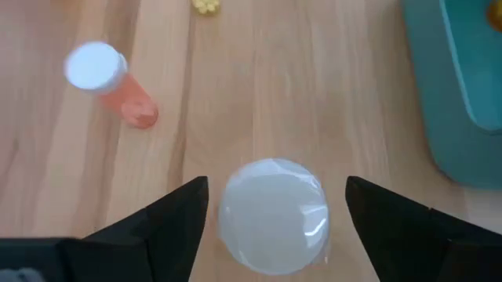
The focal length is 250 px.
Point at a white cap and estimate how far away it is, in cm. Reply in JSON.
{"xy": [96, 63], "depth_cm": 12.2}
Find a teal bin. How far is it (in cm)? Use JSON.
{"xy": [467, 43], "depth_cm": 19.8}
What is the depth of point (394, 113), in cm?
18.2
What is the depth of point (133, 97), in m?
0.15
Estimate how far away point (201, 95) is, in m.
0.18
